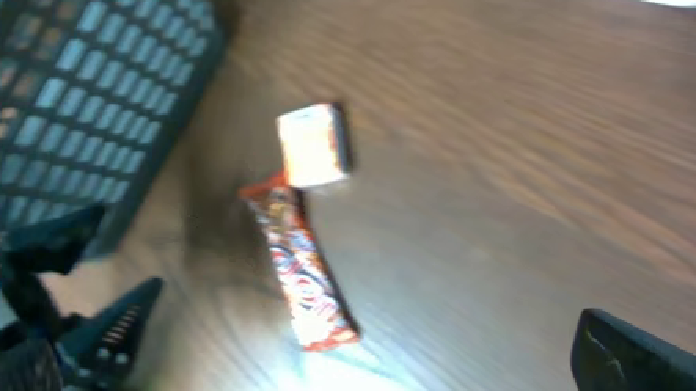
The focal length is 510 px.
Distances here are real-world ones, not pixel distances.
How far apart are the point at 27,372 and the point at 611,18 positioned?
49.4 centimetres

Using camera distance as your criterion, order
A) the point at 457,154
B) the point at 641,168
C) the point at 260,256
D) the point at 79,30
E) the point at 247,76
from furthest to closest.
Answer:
the point at 247,76, the point at 260,256, the point at 457,154, the point at 641,168, the point at 79,30

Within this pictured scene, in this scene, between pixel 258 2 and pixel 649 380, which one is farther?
pixel 258 2

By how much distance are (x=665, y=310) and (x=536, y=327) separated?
8.9 cm

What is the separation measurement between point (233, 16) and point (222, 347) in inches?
14.71

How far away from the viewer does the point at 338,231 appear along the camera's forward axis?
0.494m

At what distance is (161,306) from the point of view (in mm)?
544

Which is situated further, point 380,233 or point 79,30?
point 380,233

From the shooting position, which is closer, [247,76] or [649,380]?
[649,380]

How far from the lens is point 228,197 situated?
1.779 feet

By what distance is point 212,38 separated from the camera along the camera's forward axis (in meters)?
0.544

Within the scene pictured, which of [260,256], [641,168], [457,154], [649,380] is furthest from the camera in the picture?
[260,256]

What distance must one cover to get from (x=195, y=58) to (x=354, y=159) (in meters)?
0.206

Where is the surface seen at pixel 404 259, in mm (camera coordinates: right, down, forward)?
(49, 58, 468)

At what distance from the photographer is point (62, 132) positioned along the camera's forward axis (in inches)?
16.74

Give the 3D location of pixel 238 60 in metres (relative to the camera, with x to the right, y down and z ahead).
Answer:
(-0.127, -0.155, 0.572)

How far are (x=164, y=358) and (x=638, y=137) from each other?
49.2cm

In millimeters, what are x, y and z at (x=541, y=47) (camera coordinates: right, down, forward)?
(169, -131, 463)

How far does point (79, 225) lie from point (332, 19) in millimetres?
326

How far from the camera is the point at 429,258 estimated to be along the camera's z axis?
46.1cm

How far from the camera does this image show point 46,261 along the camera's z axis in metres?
0.399

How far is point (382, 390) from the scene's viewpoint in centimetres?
45.3

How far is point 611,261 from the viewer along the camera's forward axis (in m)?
0.416
